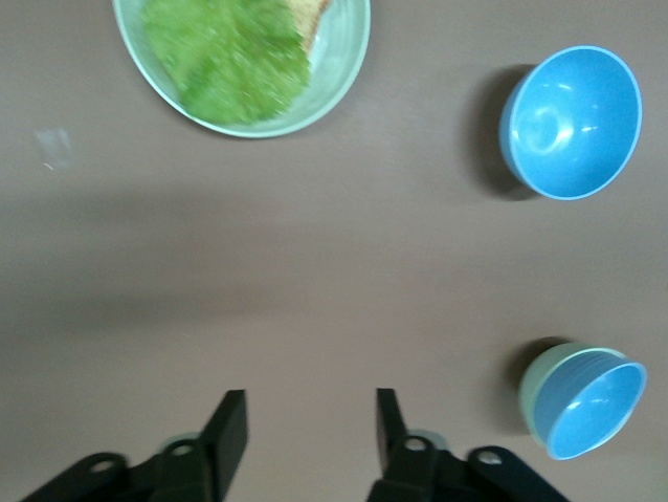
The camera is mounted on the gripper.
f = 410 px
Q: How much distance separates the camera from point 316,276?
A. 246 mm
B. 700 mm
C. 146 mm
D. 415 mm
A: D
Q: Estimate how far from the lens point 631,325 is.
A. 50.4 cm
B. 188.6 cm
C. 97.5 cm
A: A
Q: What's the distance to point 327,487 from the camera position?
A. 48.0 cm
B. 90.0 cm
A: A
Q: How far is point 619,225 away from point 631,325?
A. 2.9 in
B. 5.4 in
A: B
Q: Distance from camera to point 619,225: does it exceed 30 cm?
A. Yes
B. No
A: A
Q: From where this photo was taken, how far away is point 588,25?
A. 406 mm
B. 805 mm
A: A
